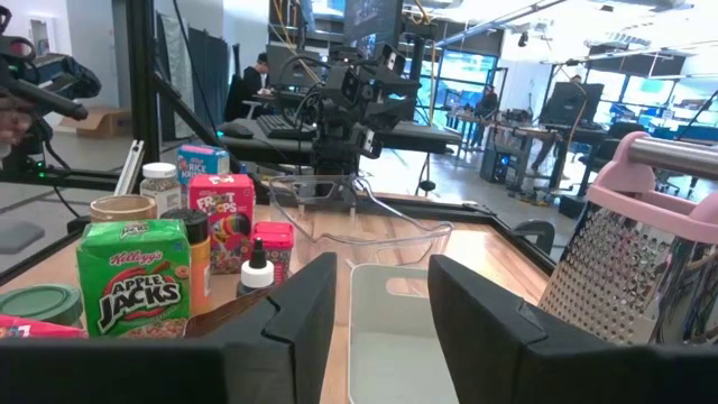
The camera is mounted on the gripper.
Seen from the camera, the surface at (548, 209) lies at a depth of 402 cm.
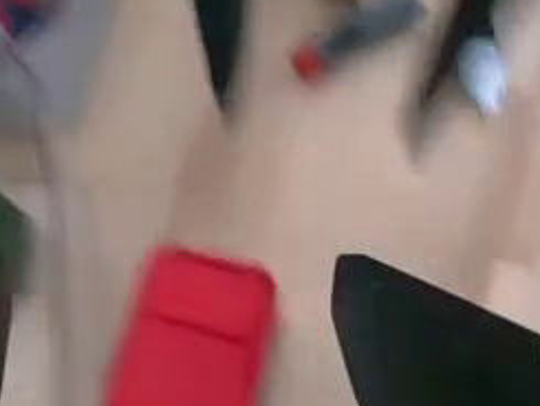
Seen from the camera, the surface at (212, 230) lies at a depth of 34 cm.
